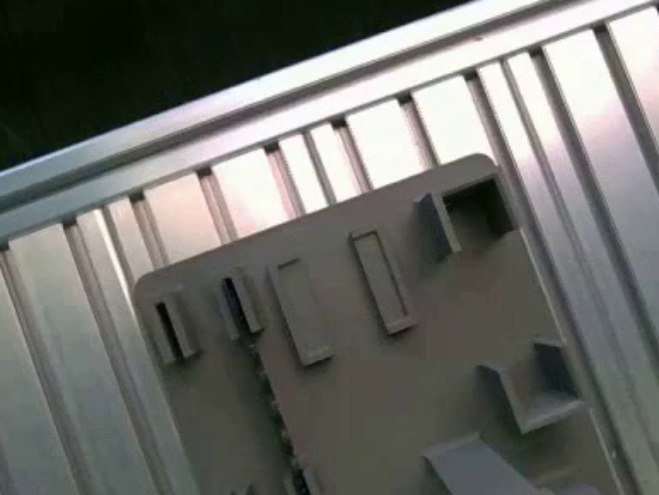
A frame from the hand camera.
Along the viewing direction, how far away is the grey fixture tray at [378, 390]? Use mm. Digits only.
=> 359
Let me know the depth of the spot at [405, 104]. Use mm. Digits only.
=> 380
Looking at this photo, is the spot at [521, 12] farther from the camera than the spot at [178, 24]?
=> No
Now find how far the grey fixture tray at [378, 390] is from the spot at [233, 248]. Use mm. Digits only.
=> 108
